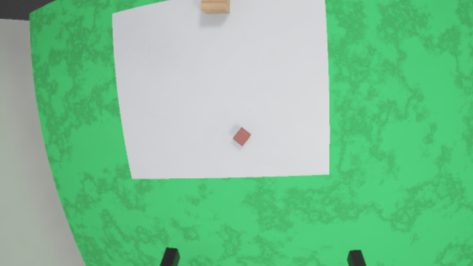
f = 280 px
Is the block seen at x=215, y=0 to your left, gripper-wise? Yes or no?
Yes.

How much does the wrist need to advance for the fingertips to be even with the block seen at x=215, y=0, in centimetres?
29.4cm.

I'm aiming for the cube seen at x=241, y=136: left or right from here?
Left.

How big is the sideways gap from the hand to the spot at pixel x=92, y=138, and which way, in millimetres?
320mm left.

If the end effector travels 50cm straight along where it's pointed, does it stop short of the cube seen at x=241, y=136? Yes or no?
No.

